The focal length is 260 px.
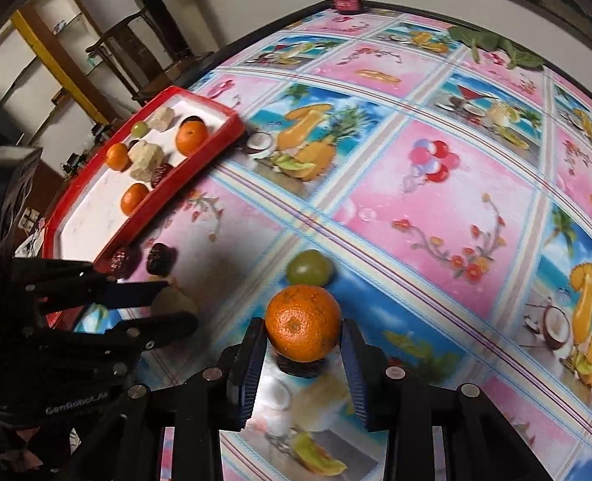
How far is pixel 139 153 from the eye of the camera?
232 mm

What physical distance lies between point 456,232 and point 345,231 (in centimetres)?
7.6

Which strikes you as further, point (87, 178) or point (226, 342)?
point (87, 178)

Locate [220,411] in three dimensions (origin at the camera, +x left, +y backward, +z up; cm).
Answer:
(2.2, -6.2, -4.9)

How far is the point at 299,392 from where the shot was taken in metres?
0.13

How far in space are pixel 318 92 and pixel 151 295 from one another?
9.80 inches

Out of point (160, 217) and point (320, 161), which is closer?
point (320, 161)

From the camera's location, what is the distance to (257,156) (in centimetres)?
22.2

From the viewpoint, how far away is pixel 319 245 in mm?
170

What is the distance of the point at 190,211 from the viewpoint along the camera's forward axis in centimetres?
21.3

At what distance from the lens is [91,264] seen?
0.476 ft

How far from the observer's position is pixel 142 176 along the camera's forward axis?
23.4 cm

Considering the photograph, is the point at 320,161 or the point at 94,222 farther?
the point at 94,222

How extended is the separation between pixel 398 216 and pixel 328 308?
3.55 inches

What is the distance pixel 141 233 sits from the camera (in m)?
0.22

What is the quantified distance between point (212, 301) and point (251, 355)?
0.10 metres

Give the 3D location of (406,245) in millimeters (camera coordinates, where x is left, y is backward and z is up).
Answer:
(-70, -155, -3)

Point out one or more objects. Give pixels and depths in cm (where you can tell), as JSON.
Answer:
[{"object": "dark fruit", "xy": [299, 367]}, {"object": "green grape", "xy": [309, 268], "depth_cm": 14.4}]
